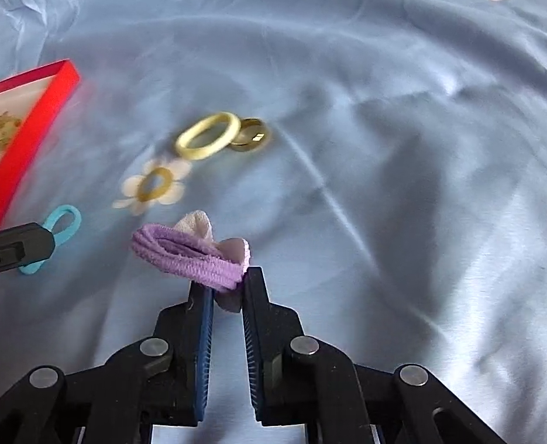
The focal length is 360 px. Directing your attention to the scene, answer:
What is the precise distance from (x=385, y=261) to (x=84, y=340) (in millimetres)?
135

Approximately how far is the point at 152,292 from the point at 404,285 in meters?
0.107

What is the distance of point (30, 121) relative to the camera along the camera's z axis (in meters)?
0.256

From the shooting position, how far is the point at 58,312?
157 millimetres

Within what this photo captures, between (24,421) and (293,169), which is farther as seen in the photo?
(293,169)

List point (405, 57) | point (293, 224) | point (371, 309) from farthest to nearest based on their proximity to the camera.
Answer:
point (405, 57), point (293, 224), point (371, 309)

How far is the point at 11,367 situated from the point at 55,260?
0.071 meters

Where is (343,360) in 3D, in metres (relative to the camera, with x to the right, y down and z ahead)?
(0.017, 0.031, 0.077)

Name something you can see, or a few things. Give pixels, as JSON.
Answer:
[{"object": "purple hair tie", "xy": [183, 253]}, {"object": "yellow hair tie", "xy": [207, 137]}, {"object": "ring", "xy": [251, 135]}]

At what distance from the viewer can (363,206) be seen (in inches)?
6.17

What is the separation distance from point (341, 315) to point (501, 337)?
0.205ft

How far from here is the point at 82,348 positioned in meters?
0.141

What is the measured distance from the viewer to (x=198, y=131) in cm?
21.5

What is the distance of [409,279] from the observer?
0.417 feet

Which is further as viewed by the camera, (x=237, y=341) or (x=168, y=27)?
(x=168, y=27)

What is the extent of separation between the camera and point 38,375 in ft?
0.198

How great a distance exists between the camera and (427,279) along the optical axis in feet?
0.407

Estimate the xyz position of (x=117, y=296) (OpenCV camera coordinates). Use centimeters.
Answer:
(-7.1, 3.7, 15.5)
